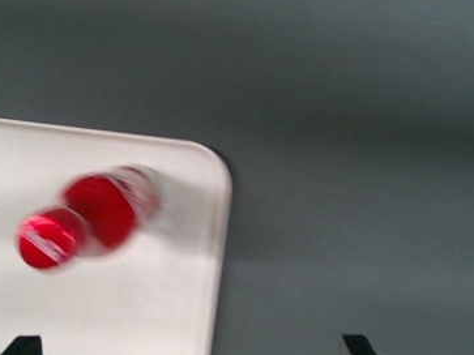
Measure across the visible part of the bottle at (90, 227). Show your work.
Physical span ≈ 4.7 cm
Opposite edges: (75, 180), (99, 253)
Apparent span = √((99 - 75)² + (253 - 180)²) = 77 px
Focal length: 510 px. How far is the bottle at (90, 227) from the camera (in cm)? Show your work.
Depth = focal length · physical span / apparent span = 510 · 4.7 / 77 = 31.1 cm
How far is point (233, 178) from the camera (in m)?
0.398
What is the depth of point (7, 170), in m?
0.402
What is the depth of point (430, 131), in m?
0.392
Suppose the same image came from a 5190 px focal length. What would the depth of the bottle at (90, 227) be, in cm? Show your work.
Depth = focal length · physical span / apparent span = 5190 · 4.7 / 77 = 316.8 cm
